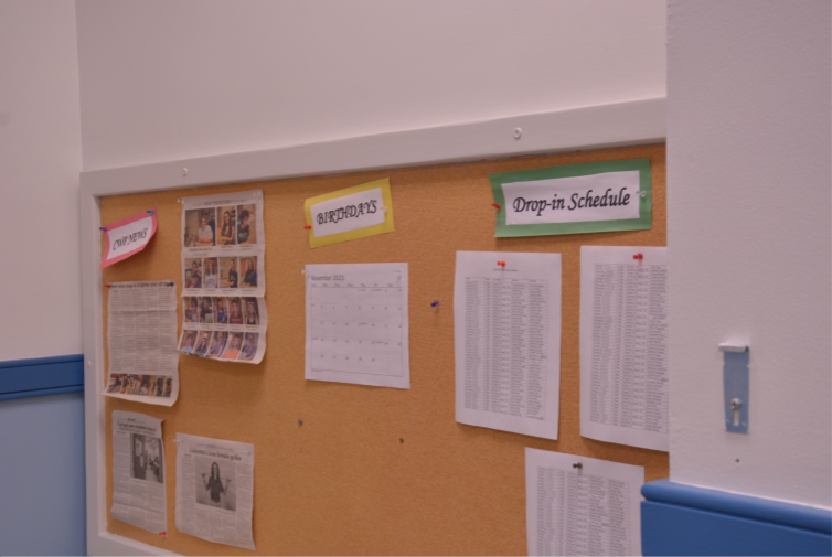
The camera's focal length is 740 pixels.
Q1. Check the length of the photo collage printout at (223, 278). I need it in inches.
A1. 12.4 in

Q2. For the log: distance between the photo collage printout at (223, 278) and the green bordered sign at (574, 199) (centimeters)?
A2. 68.9 cm

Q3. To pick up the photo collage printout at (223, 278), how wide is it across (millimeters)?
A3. 155 mm

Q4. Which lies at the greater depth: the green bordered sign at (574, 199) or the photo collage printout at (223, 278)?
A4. the photo collage printout

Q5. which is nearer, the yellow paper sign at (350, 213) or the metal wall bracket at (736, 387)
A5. the metal wall bracket

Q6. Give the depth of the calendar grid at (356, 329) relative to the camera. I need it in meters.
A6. 1.258 m

